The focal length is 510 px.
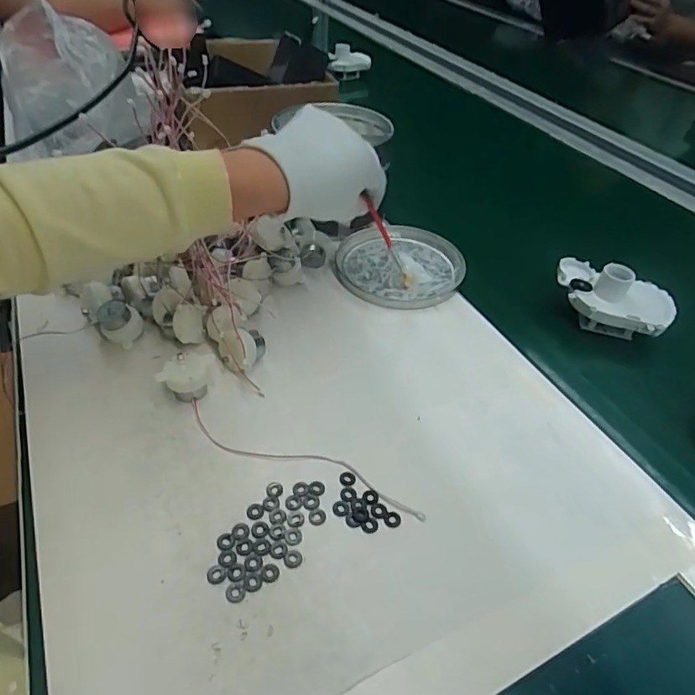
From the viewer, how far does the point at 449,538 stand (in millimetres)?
322

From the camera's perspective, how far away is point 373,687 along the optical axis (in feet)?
0.85

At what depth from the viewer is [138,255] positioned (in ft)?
1.10

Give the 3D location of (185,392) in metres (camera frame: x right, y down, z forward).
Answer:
(-0.119, 0.033, 0.376)

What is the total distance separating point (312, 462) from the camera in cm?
35.4

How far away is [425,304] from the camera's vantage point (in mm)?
490

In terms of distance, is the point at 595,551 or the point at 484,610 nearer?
the point at 484,610

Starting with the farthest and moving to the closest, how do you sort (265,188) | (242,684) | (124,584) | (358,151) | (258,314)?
(258,314)
(358,151)
(265,188)
(124,584)
(242,684)

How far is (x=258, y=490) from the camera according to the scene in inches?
13.18

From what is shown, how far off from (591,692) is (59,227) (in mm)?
391

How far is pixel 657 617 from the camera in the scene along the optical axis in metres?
0.29

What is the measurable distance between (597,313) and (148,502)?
396 mm

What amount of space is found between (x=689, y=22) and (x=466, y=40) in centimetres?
68.0

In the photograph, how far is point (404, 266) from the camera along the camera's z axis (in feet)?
1.65

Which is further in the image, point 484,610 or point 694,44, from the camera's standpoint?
point 694,44

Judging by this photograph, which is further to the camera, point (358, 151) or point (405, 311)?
point (405, 311)

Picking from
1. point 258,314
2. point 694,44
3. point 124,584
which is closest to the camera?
point 124,584

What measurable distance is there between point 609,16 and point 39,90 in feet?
4.15

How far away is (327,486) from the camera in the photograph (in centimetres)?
34.0

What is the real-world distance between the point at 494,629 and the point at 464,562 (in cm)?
3.9

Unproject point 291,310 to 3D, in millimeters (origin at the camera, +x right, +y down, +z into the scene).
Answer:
(-51, -34, 471)

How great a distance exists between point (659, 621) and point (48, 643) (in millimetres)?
328

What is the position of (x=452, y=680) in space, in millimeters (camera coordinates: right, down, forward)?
(54, 171, 264)
